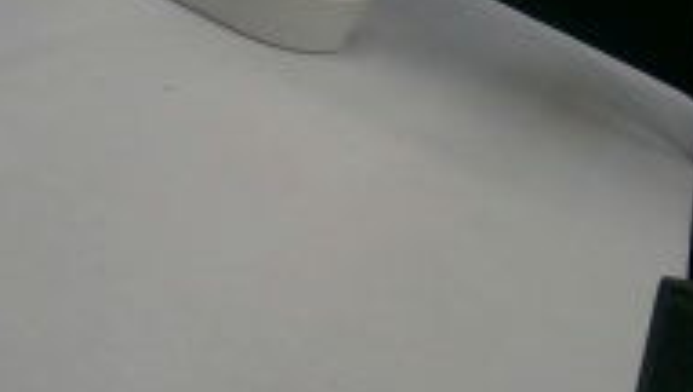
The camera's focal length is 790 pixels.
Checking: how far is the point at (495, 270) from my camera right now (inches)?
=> approx. 12.1 inches
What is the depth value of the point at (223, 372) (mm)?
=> approx. 207 millimeters
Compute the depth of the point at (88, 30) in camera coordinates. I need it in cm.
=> approx. 32.0 centimeters
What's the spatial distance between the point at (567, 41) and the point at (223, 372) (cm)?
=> approx. 43.6 centimeters
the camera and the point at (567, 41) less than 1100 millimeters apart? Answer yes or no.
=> yes
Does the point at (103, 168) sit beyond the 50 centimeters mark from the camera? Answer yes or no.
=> no
